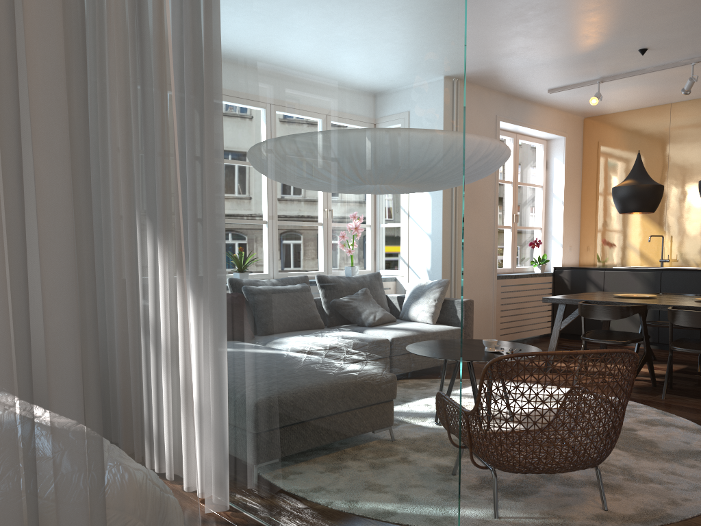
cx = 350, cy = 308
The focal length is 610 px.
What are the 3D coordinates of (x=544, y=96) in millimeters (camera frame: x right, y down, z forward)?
(2147, -2348, 6697)

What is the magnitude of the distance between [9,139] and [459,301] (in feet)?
3.72

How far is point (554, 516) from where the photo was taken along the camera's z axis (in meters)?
2.48

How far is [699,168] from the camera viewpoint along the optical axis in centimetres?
687

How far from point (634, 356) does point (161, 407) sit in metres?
1.97

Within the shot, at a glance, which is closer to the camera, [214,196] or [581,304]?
[214,196]

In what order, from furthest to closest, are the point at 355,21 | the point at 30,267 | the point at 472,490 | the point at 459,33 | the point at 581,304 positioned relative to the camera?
the point at 581,304, the point at 472,490, the point at 355,21, the point at 459,33, the point at 30,267

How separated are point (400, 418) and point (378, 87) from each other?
1.00m

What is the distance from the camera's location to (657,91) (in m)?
6.51

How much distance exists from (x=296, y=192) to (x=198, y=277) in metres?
0.62

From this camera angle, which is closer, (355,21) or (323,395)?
(355,21)

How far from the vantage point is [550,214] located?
25.4ft

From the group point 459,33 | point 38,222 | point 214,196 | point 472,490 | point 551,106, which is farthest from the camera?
point 551,106

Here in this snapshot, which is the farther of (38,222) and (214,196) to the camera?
(214,196)

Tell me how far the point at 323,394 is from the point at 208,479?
2.21 ft

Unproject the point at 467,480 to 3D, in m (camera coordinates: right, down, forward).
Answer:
(0.55, 0.82, 2.87)

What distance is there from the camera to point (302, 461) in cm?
222

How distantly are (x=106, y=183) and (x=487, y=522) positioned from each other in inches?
78.9

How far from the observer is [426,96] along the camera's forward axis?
1685mm

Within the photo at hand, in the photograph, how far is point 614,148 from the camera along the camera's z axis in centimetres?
756

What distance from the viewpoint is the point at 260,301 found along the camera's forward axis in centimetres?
236

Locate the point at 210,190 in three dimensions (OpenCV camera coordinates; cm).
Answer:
(-54, -46, 234)

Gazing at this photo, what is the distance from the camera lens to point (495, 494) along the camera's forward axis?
8.10 feet
